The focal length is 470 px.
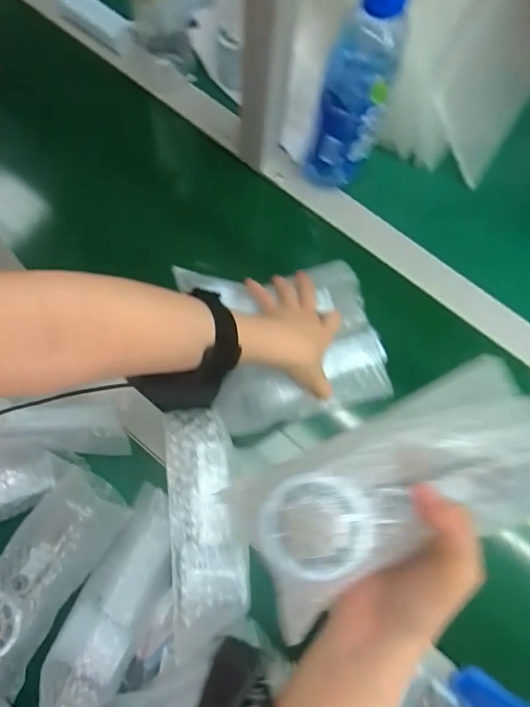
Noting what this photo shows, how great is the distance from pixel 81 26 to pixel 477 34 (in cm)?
50.1

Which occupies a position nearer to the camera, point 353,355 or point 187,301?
point 187,301

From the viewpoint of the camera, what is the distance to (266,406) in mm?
463

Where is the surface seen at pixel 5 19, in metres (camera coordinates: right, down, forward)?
(-0.357, -0.447, 0.674)

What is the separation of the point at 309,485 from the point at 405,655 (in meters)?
0.097

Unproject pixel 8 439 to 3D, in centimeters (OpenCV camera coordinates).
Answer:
(-24.0, 8.2, 40.7)

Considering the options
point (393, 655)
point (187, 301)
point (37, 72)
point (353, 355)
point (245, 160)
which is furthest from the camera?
point (37, 72)

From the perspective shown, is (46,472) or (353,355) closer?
(46,472)

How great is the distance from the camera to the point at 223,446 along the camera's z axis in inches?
16.62

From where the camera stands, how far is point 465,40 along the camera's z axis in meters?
0.614

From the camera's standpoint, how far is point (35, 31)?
68.0cm

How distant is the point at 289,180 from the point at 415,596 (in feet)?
1.722

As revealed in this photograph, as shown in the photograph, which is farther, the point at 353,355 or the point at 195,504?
the point at 353,355

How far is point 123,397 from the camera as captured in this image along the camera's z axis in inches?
19.72

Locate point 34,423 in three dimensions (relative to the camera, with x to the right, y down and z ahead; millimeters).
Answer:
(-226, 70, 432)

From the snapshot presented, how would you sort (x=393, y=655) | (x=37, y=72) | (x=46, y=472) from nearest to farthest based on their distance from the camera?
(x=393, y=655) → (x=46, y=472) → (x=37, y=72)

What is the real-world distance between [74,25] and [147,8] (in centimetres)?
10.1

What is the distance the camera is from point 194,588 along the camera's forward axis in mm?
375

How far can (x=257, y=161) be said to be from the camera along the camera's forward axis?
0.614 meters

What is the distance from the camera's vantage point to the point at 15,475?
1.349 ft

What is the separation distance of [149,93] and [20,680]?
2.278ft

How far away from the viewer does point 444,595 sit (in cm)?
23.0

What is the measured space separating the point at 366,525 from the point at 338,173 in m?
0.466
